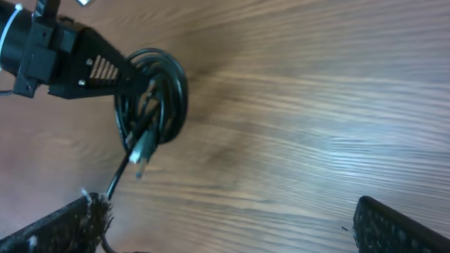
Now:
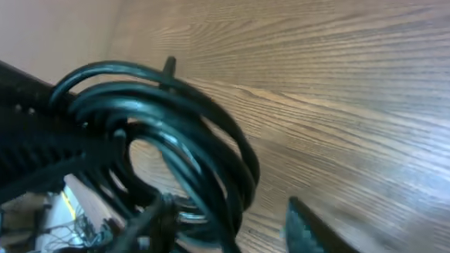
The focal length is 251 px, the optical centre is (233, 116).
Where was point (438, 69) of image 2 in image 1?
[328, 39]
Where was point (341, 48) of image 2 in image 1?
[256, 28]
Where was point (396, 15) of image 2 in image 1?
out of view
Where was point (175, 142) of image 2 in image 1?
moved
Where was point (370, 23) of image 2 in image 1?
[277, 6]
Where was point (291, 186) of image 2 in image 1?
[224, 152]
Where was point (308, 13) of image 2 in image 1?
[227, 0]
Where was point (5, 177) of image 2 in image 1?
on the gripper
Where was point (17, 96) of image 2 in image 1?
moved
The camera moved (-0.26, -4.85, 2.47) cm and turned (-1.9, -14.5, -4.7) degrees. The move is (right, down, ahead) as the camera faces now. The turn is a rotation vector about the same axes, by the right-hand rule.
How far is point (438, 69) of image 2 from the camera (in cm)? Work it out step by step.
In image 1: (328, 39)
Lens distortion: small
Without the rotation = (328, 39) rotated by (1.9, 14.5, 4.7) degrees = (420, 30)
Parallax in y = 30 - 69 = -39 px
Pixels from centre = 30 - 116 = -86 px
Depth = (focal length * move down - pixels from centre * move ahead) / parallax = (251 * (-4.85) - (-86) * 2.47) / (-39) = (-1217.35 - (-212.42)) / (-39) = -1004.93 / (-39) = 25.8 cm
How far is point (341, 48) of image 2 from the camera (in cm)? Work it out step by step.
In image 1: (256, 28)
Lens distortion: small
Without the rotation = (256, 28) rotated by (1.9, 14.5, 4.7) degrees = (332, 18)
Parallax in y = 18 - 48 = -30 px
Pixels from centre = 18 - 116 = -98 px
Depth = (focal length * move down - pixels from centre * move ahead) / parallax = (251 * (-4.85) - (-98) * 2.47) / (-30) = (-1217.35 - (-242.06)) / (-30) = -975.29 / (-30) = 32.5 cm
